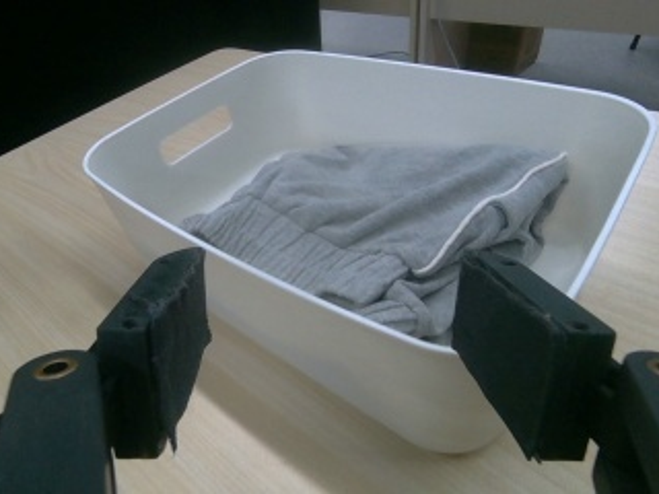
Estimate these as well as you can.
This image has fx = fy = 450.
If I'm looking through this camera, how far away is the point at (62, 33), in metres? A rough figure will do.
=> roughly 0.93 metres
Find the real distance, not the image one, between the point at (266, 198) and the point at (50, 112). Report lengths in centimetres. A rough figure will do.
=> roughly 93 centimetres
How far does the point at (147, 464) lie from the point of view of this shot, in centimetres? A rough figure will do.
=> roughly 22 centimetres
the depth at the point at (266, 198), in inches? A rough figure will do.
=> roughly 11 inches
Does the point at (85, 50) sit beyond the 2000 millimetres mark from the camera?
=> no
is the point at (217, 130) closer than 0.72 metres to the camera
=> yes
